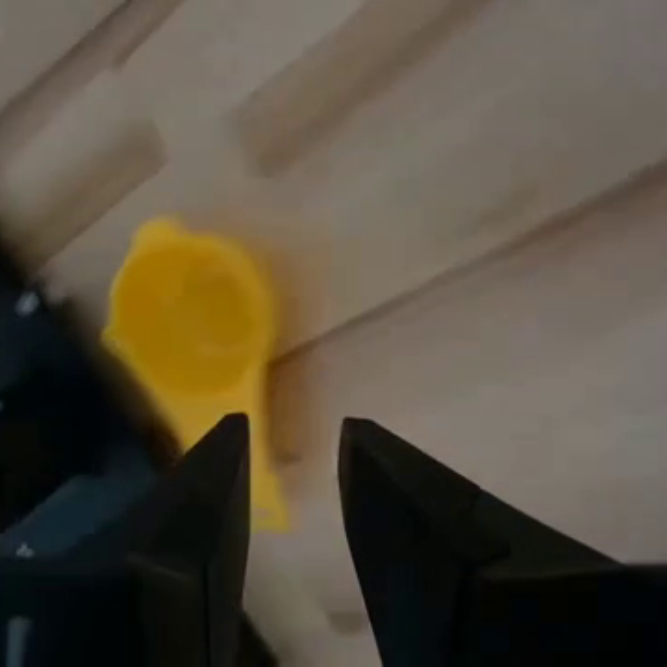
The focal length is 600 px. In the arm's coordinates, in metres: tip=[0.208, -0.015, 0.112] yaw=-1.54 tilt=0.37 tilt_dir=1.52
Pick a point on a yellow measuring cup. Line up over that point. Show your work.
Yellow measuring cup: pixel (191, 323)
Spot straight below the gripper: (402, 287)
Gap right in the image ≈ -0.081 m
Gap up in the image ≈ -0.019 m
Image right, in the arm's axes = (cos(yaw), sin(yaw)) = (cos(-1.54), sin(-1.54)) = (0.031, -1.000)
Image up, in the arm's axes = (-sin(yaw), cos(yaw)) = (1.000, 0.031)
Move = gap right * image right + gap up * image up = -0.081 * (0.031, -1.000) + (-0.019) * (1.000, 0.031) = (-0.022, 0.080) m
Goal = tip + move = (0.208, -0.015) + (-0.022, 0.080) = (0.186, 0.065) m
Length of the move = sqrt((-0.022)^2 + 0.080^2) = 0.083 m
Already lined up (within 0.02 m)? 0.083 >= 0.02, so no
